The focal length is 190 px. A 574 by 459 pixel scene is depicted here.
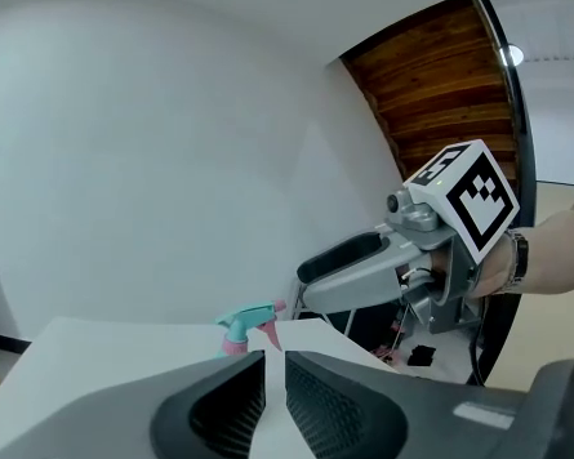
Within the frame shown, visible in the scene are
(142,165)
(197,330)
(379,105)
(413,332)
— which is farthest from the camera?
(413,332)

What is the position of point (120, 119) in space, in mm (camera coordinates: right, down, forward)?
(-851, -613, 772)

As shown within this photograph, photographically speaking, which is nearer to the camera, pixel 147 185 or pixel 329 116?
pixel 147 185

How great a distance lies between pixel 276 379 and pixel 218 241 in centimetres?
91.4

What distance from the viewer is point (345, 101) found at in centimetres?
154.1

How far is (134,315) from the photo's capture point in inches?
34.42

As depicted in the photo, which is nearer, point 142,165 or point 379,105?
point 142,165

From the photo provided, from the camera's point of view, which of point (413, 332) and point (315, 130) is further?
point (413, 332)

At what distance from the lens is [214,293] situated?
3.640 feet

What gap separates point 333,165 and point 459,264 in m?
1.529

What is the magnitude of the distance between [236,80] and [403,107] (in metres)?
1.453

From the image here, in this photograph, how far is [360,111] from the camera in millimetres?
1651

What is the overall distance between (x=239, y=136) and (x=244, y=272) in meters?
0.849

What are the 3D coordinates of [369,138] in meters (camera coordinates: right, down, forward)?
(0.778, -0.876, 1.735)

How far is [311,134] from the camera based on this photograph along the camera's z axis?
139.0cm

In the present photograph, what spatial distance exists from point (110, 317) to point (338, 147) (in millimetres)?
1984

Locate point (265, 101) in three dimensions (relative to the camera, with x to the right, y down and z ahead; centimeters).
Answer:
(-13.4, -84.7, 118.2)

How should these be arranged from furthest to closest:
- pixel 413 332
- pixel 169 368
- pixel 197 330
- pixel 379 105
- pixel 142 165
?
pixel 413 332
pixel 379 105
pixel 142 165
pixel 197 330
pixel 169 368

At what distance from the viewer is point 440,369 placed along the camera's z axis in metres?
1.419

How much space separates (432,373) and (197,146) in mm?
2710

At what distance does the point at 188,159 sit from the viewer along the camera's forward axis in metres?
0.987

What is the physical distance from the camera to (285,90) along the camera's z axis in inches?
49.25

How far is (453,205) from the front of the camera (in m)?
0.109
